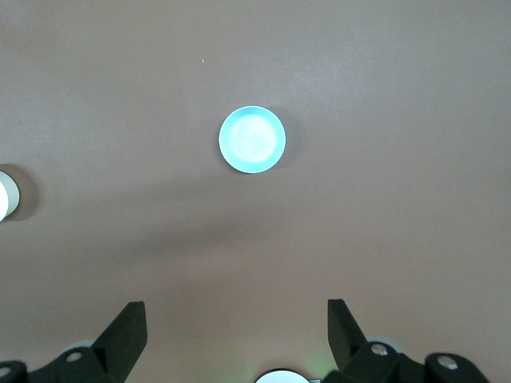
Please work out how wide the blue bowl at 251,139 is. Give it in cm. Roughly 12.3 cm.
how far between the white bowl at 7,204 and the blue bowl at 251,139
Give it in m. It's about 0.487 m.
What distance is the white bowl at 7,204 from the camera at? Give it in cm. 58.9 cm from the camera.
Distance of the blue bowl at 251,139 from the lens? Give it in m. 0.586 m from the camera.
